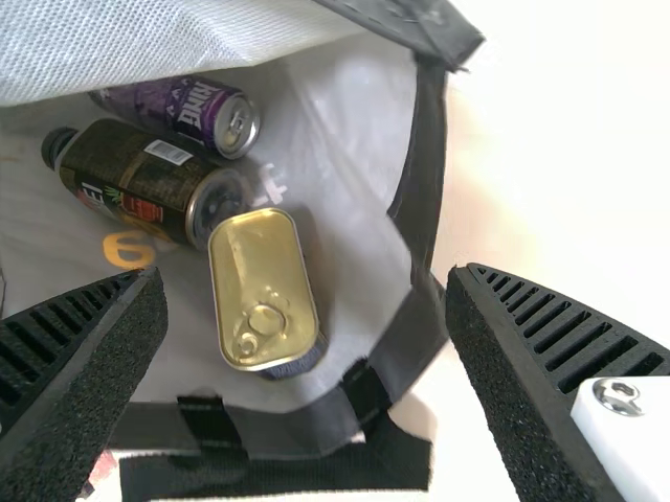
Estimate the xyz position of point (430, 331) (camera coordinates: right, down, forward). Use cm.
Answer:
(4.4, 3.8, 19.2)

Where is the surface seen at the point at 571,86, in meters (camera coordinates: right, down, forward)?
(0.194, -0.135, 0.335)

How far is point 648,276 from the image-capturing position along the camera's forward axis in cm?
26.1

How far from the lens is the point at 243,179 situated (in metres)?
0.308

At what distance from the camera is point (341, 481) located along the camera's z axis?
0.231 metres

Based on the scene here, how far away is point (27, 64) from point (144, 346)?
83 millimetres

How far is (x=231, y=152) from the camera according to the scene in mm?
340

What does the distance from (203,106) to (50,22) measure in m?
0.228

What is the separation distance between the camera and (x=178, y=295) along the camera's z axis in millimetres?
299

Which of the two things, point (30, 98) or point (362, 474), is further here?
point (362, 474)

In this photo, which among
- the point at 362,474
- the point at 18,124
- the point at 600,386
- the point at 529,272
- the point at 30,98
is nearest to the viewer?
the point at 600,386

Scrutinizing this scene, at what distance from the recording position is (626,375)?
2.75 inches

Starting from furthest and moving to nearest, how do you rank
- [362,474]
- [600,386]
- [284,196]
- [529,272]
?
[284,196] → [529,272] → [362,474] → [600,386]

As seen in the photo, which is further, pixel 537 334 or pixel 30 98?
pixel 30 98

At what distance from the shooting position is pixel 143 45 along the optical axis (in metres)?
0.116

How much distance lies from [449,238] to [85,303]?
24.4 centimetres

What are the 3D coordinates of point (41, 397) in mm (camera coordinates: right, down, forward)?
(-48, 24, 66)

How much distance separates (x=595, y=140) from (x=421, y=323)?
0.226 metres

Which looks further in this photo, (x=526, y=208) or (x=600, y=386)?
(x=526, y=208)

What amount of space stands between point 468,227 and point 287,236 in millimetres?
131

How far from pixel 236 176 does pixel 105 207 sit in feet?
0.316

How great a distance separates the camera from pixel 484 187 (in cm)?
30.7

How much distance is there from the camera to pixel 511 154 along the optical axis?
317 millimetres
